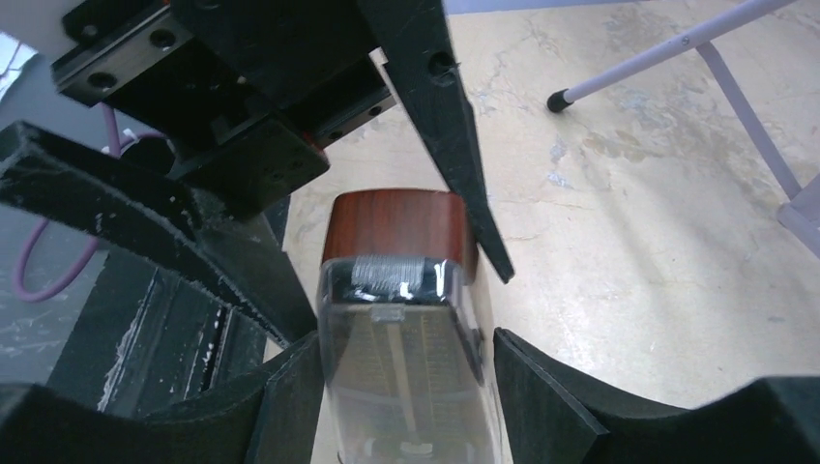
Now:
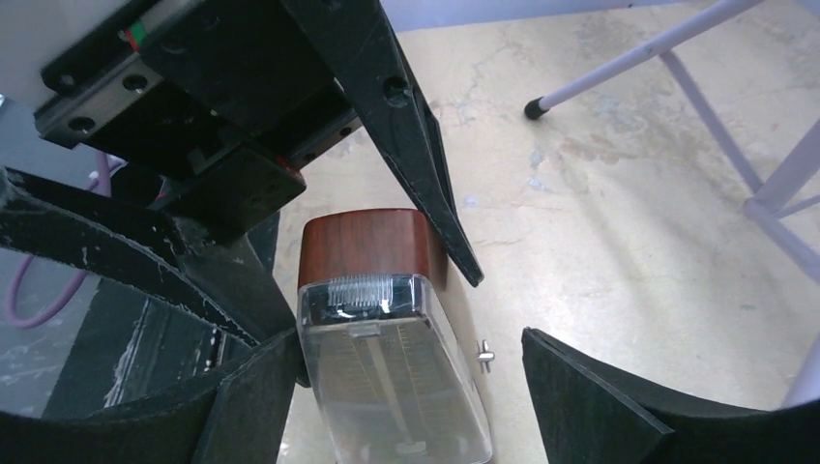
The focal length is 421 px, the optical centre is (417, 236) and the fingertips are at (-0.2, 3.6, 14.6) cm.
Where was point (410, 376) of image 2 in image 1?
[427, 372]
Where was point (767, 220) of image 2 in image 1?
[804, 228]
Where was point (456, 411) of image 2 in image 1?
[470, 414]
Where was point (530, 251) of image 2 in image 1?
[546, 249]
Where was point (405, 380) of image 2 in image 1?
[421, 375]
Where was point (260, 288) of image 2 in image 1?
[277, 269]
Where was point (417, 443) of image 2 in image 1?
[423, 444]
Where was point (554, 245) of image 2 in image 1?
[572, 243]
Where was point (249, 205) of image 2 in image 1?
[271, 181]
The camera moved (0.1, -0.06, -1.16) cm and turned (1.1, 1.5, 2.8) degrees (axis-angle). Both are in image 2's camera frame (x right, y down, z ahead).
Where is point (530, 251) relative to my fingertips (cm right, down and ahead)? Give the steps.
In image 1: (546, 249)
Lens distortion: small
With the camera's turn undone = (546, 249) rotated by (-1.1, -1.5, -2.8) degrees = (535, 251)
Parallax in x = 535 - 530 = 5 px, too small to triangulate
Depth: about 35.7 cm
Right of the camera = (x - centre x) * depth / focal length = (530 - 417) * 35.7 / 421 = 9.6 cm
Down from the camera = (y - centre y) * depth / focal length = (251 - 236) * 35.7 / 421 = 1.3 cm
Offset = (right, down, depth) - fingertips = (9.6, 1.3, 35.7) - (-0.2, 3.6, 14.6) = (9.8, -2.3, 21.1) cm
Between the fingers? no
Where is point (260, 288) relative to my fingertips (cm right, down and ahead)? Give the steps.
In image 1: (277, 269)
Lens distortion: small
With the camera's turn undone = (277, 269) rotated by (-1.1, -1.5, -2.8) degrees = (266, 285)
Parallax in x = 266 - 260 = 6 px, too small to triangulate
Depth: about 17.7 cm
Right of the camera = (x - centre x) * depth / focal length = (260 - 417) * 17.7 / 421 = -6.6 cm
Down from the camera = (y - centre y) * depth / focal length = (288 - 236) * 17.7 / 421 = 2.2 cm
Offset = (right, down, depth) - fingertips = (-6.6, 2.2, 17.7) - (-0.2, 3.6, 14.6) = (-6.4, -1.4, 3.1) cm
Between the fingers? no
